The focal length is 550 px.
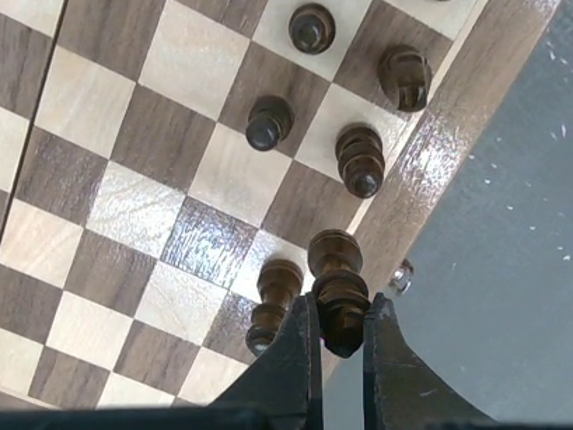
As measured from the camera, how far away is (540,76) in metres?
0.20

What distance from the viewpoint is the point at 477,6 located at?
0.17 metres

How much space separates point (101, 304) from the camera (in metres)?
0.23

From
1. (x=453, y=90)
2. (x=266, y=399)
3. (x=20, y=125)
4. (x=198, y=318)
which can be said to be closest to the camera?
(x=266, y=399)

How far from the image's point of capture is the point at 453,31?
6.99 inches

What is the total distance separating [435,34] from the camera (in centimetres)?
17.9

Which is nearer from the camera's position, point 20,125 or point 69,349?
point 20,125

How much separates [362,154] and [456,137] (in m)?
0.04

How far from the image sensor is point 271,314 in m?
0.18

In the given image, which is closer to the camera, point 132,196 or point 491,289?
point 132,196

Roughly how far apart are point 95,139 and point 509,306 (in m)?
0.19

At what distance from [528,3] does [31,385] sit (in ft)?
0.83

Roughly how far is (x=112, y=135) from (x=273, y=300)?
3.24 inches

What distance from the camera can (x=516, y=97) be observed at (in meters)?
0.21

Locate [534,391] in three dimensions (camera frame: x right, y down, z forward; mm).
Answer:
(122, 87, 255)

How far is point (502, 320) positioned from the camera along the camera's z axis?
0.795 ft

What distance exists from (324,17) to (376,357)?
0.366 feet

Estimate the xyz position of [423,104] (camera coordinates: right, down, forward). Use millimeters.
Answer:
(39, -31, 153)

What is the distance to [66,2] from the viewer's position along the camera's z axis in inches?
7.42

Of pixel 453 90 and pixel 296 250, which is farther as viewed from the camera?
pixel 296 250

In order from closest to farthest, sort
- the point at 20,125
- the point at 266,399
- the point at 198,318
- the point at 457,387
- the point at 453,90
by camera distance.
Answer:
the point at 266,399, the point at 453,90, the point at 20,125, the point at 198,318, the point at 457,387

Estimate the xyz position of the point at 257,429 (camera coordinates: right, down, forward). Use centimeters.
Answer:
(-0.2, 1.4, 3.6)

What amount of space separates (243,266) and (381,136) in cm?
7.4
